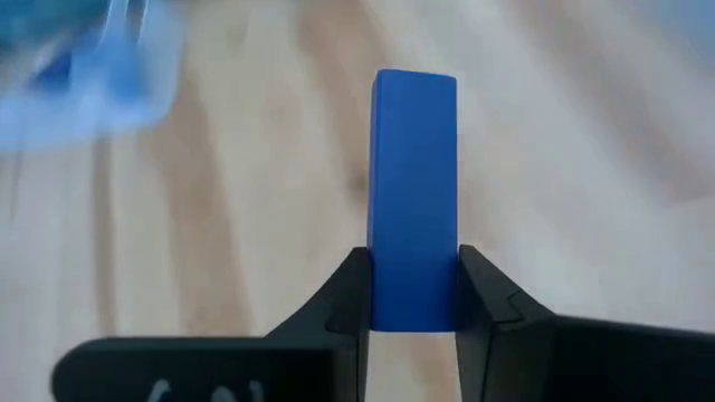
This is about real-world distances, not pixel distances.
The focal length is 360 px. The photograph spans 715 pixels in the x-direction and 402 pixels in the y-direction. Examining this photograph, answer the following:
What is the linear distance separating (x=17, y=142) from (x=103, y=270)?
170 mm

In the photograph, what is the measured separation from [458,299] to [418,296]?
23 millimetres

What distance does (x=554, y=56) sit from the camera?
254 millimetres

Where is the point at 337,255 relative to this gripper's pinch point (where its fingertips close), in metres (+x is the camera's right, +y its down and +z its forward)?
(-0.025, 0.013, 0.118)

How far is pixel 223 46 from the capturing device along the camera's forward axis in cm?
31.5

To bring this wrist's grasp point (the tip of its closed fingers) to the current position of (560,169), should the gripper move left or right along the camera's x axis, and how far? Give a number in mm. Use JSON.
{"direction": "right", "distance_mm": 111}

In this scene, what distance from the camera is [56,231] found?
272mm

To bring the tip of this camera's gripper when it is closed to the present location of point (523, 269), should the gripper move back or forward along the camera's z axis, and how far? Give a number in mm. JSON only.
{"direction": "forward", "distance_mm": 96}

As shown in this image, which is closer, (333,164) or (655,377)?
(655,377)

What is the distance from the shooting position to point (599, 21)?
25.8 cm

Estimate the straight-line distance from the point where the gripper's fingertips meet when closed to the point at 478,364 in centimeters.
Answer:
4.2

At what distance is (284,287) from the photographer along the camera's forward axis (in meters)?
0.225

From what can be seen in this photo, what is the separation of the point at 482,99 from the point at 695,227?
0.141 m

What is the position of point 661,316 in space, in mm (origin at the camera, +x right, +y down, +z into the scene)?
(154, 58, 185)

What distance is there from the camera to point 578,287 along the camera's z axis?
0.645 ft

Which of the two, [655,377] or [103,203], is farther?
[103,203]

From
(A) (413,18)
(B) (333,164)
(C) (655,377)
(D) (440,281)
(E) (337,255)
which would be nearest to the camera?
(C) (655,377)

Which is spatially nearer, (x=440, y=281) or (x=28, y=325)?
(x=440, y=281)

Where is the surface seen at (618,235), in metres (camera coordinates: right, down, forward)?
(0.144, 0.018, 0.203)

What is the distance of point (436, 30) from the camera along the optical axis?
28.1 cm

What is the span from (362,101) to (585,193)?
0.520 ft

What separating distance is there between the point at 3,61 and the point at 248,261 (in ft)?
1.159

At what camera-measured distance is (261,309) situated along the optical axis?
22.2 cm

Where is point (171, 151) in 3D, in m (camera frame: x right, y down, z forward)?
(-0.148, -0.041, 0.281)

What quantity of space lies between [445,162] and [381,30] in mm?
223

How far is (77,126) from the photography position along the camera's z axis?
30.9 centimetres

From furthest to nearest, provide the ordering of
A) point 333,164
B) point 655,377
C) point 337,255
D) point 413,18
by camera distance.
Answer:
1. point 413,18
2. point 333,164
3. point 337,255
4. point 655,377
